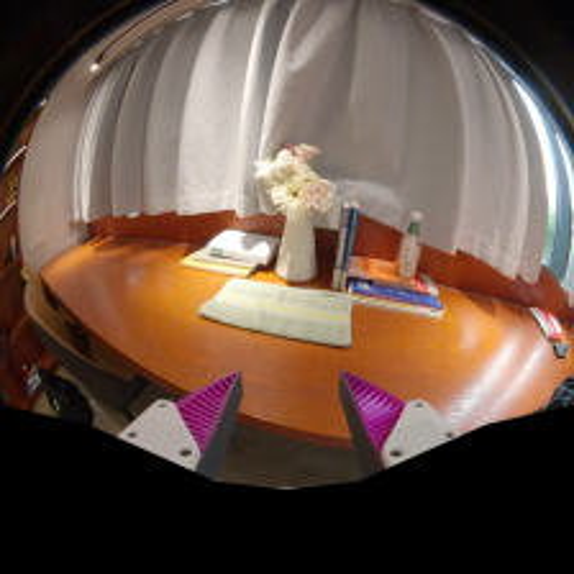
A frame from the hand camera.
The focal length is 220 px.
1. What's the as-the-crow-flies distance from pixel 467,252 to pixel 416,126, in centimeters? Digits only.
45.8
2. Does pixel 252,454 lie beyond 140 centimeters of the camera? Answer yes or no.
no
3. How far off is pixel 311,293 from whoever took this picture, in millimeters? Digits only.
598
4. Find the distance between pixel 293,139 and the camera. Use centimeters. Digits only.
56.8
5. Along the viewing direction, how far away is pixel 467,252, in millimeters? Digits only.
583
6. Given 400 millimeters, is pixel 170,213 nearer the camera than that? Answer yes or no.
no
